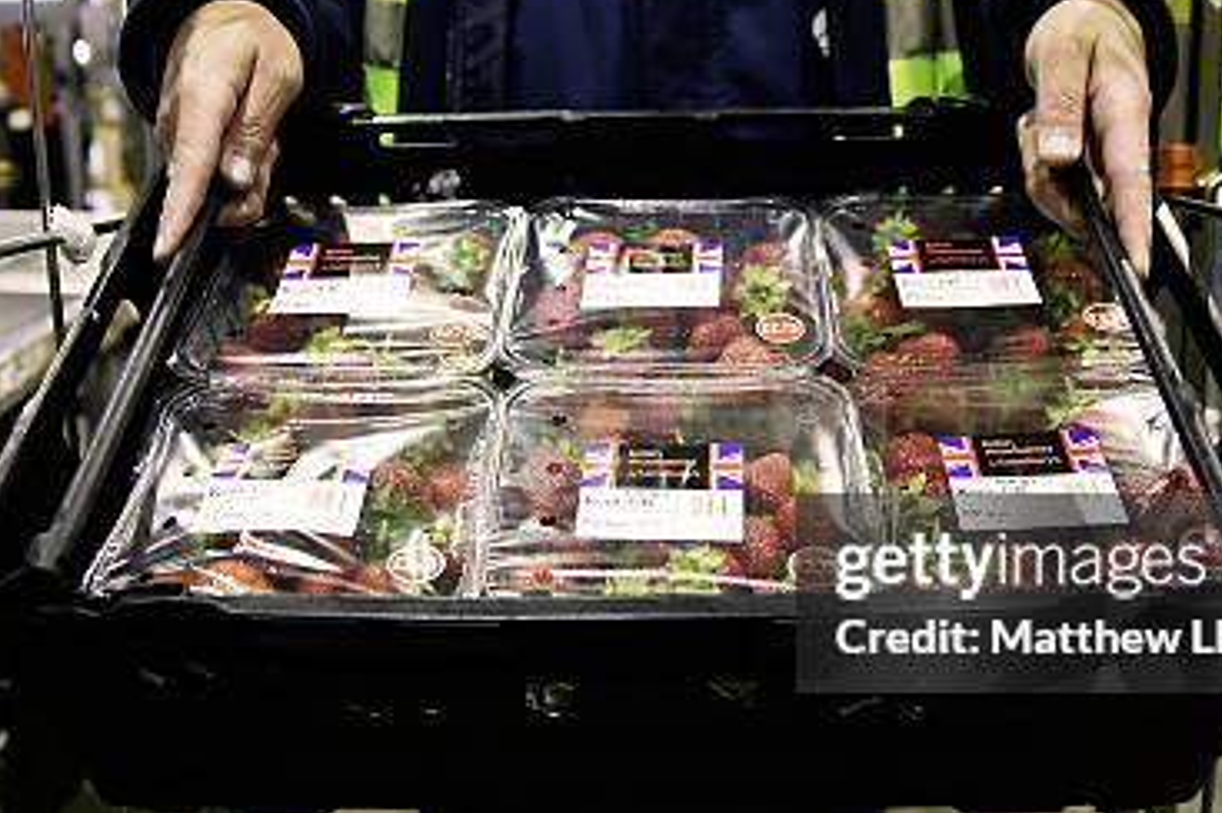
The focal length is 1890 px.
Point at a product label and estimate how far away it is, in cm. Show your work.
Pixel: (1030, 481)
Edge pixels: (947, 474), (1120, 494)
Size in the image = √((1120 - 947)² + (494 - 474)²) = 174 px
Real size ≈ 8.0 cm
Distance = focal length × real size / size in the image = 1890 × 8.0 / 174 = 86.9 cm
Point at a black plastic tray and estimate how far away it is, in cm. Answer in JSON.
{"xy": [587, 658], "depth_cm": 77.1}
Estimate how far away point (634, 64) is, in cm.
127.1
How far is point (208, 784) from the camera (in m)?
0.83
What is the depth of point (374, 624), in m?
0.77
